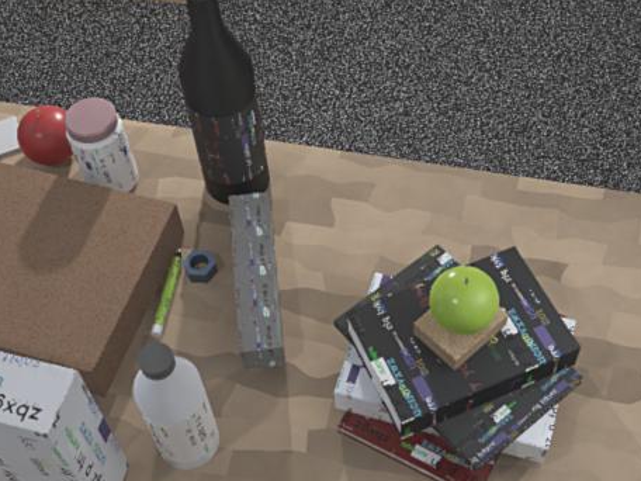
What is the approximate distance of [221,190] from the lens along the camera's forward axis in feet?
3.718

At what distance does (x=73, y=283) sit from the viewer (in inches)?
40.77

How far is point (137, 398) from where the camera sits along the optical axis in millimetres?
879

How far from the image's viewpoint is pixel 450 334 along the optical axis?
909 millimetres

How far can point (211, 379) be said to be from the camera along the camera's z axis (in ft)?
3.367

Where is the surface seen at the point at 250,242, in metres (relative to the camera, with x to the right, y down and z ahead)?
(-0.075, 0.002, 1.074)

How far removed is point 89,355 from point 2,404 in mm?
188

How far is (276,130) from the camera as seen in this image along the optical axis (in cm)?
245.8

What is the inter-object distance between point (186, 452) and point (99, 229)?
273 mm

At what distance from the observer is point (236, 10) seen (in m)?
2.707

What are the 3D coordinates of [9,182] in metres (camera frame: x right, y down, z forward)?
(-0.345, -0.064, 1.117)

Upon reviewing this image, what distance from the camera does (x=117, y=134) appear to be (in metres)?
1.098

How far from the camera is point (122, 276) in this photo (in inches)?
40.84

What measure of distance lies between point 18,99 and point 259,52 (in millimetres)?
621

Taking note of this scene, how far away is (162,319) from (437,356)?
310 millimetres

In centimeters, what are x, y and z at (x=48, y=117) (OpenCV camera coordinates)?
(-31.2, -14.1, 115.8)
